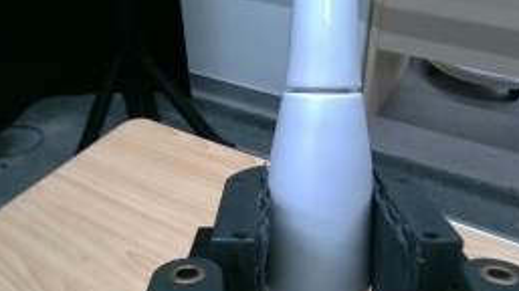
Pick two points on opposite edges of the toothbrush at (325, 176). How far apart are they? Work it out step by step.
Real span ≈ 2.2 cm
Edge pixels: (269, 175), (372, 177)
Span in the image = √((372 - 269)² + (177 - 175)²) = 103 px
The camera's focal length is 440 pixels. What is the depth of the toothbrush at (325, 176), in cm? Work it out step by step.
Depth = focal length · real span / span in the image = 440 · 2.2 / 103 = 9.4 cm
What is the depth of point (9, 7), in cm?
131.2
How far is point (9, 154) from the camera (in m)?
1.472
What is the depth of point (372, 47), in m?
1.320
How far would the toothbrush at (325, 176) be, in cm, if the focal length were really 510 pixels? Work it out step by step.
Depth = focal length · real span / span in the image = 510 · 2.2 / 103 = 10.9 cm
